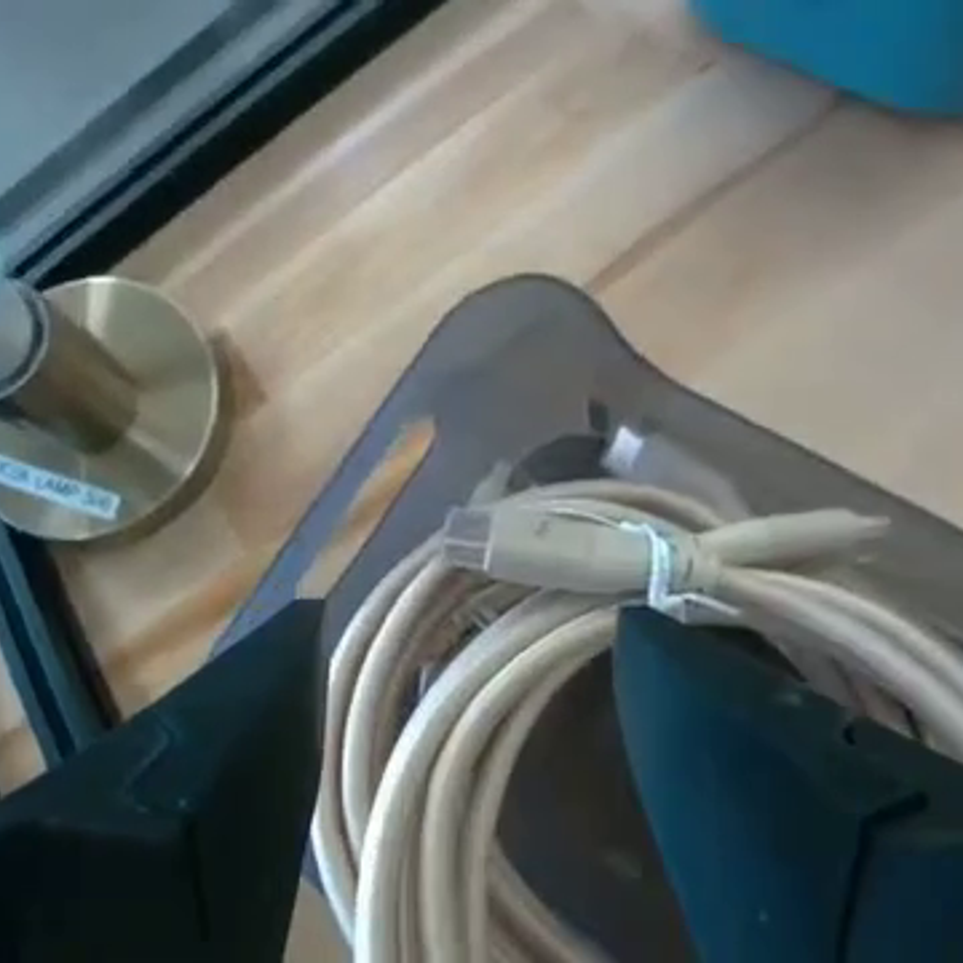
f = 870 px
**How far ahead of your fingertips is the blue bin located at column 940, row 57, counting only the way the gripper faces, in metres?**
roughly 0.154 metres

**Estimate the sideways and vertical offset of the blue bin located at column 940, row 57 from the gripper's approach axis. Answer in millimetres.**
right 133 millimetres, up 85 millimetres

